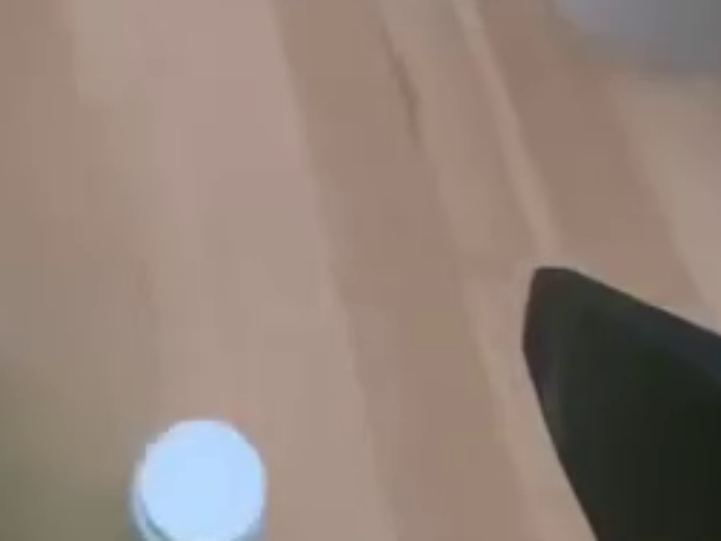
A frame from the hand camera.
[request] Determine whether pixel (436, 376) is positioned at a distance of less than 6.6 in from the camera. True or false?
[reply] False.
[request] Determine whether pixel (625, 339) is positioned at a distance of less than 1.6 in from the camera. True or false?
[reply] False.
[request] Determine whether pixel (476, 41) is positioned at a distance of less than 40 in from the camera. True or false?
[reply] True.
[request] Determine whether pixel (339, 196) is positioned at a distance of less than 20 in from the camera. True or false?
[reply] True.
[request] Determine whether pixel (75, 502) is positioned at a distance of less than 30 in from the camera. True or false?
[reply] True.
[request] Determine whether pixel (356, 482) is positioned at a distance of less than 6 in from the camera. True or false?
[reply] False.
